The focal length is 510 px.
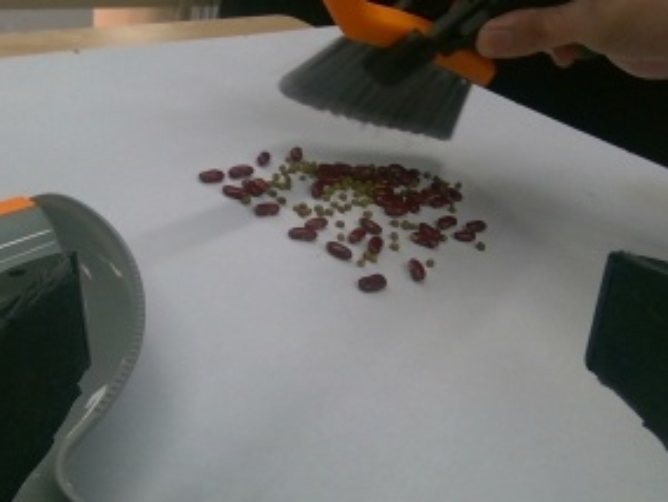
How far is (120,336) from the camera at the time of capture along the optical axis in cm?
16.4

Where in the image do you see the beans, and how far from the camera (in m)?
(348, 209), 0.318 m

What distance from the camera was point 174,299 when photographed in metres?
0.220

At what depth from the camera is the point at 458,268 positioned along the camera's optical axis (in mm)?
302

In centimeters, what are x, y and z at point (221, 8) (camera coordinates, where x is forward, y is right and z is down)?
(155.9, -35.0, -75.2)

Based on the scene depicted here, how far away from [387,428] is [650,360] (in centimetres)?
13.0

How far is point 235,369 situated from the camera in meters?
0.201

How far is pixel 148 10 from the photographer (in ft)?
5.394

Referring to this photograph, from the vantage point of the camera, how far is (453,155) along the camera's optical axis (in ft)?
1.420

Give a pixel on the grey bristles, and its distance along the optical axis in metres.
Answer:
(378,90), 0.338 metres

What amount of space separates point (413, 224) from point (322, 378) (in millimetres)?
144

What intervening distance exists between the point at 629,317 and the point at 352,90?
275mm

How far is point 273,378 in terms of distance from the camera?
7.95 inches

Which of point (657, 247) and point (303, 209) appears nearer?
point (303, 209)

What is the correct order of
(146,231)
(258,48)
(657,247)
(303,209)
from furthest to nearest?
(258,48) > (657,247) > (303,209) > (146,231)

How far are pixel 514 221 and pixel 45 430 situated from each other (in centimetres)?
34.5

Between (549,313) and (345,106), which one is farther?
(345,106)

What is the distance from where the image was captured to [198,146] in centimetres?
33.1

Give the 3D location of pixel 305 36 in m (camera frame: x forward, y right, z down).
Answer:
(0.602, -0.034, -0.252)
